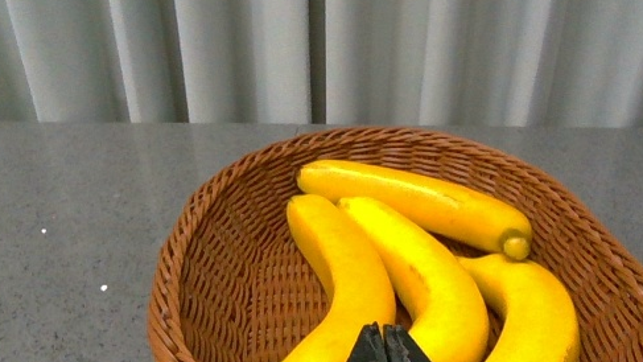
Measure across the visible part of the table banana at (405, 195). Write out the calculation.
True size ≈ 17.7 cm
Endpoints: (308, 164), (531, 237)
Size in pixels = √((531 − 308)² + (237 − 164)²) = 235 px
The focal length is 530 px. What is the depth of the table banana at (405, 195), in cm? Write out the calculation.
Depth = focal length × true size / size in pixels = 530 × 17.7 / 235 = 39.9 cm
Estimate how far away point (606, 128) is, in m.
0.656
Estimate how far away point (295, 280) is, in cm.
36.6
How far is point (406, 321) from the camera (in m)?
0.331
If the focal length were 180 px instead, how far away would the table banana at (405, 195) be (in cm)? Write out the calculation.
Depth = focal length × true size / size in pixels = 180 × 17.7 / 235 = 13.6 cm
